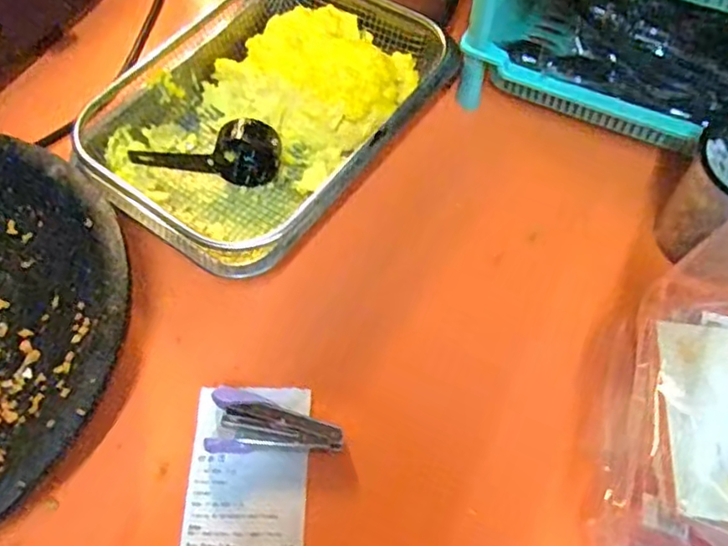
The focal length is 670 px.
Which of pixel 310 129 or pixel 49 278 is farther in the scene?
pixel 310 129

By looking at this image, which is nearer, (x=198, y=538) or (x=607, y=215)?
(x=198, y=538)

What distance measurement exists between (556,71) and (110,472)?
18.53 inches

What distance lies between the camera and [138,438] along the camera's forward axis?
471 mm

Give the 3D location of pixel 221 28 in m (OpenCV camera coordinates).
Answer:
(-0.133, -0.227, 0.616)

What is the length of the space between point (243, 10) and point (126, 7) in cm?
17.5

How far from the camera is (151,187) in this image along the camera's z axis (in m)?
0.566

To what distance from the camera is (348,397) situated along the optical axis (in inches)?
19.26

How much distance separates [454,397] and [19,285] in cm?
32.8

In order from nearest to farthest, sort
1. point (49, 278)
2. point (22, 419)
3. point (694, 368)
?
point (694, 368)
point (22, 419)
point (49, 278)

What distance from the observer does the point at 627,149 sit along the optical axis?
60.4 centimetres

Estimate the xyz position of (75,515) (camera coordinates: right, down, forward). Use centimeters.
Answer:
(-19.0, 15.9, 43.6)

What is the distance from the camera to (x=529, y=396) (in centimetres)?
48.7

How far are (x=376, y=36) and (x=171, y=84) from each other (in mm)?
196

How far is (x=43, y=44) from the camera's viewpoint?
0.653 m

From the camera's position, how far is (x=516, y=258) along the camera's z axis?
557 mm

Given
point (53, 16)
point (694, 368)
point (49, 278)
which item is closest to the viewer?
point (694, 368)

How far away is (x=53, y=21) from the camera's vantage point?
65.1cm

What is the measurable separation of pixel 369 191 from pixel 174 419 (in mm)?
250

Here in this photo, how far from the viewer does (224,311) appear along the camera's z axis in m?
0.519

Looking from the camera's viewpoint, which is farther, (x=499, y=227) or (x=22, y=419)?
(x=499, y=227)

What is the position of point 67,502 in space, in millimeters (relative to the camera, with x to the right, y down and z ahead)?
(-196, 152, 438)

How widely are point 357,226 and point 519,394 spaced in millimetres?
189
